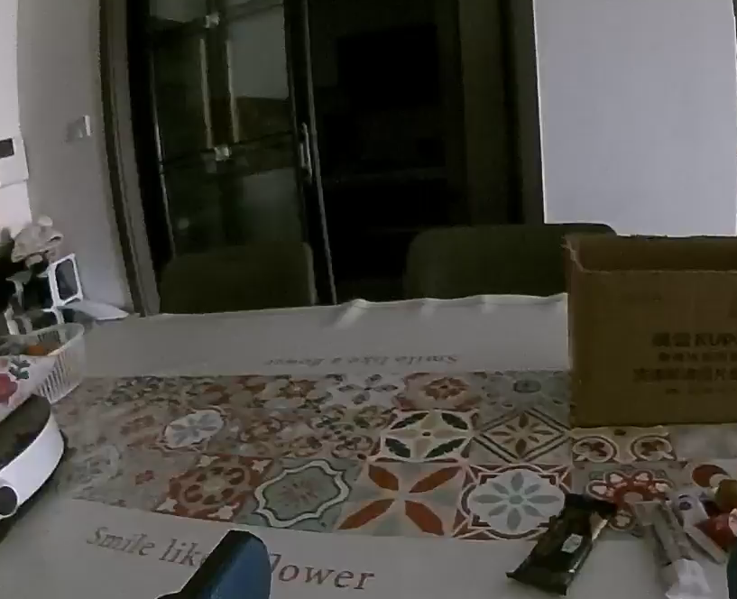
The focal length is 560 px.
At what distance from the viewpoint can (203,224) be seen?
2049mm

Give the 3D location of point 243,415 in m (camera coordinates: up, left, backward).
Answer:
(-0.126, 0.146, -0.612)

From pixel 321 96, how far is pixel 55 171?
117.4 cm

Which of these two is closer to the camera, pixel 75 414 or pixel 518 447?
pixel 518 447

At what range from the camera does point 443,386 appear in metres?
0.605

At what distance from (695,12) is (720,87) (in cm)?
24.3

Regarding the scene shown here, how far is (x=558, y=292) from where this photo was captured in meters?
0.883

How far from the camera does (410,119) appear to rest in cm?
175.0

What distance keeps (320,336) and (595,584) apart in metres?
0.600

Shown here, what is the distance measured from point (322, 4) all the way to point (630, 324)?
1.667 m

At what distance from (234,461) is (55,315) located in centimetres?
186.1

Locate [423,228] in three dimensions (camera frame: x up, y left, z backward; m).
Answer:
(0.236, -0.178, -1.840)

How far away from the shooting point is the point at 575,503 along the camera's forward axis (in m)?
0.354

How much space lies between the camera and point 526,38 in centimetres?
141.7

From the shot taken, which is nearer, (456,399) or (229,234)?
(456,399)

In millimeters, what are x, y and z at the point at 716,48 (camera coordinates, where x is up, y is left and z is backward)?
(775, -936, -1254)

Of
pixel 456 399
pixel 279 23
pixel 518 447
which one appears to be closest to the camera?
pixel 518 447

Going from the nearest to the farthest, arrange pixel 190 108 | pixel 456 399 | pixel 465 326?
pixel 456 399 < pixel 465 326 < pixel 190 108

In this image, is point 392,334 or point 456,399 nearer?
point 456,399

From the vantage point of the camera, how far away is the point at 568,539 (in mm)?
322

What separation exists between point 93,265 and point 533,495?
2.146 metres

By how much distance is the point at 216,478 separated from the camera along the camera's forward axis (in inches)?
19.35

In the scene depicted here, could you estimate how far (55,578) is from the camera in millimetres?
372
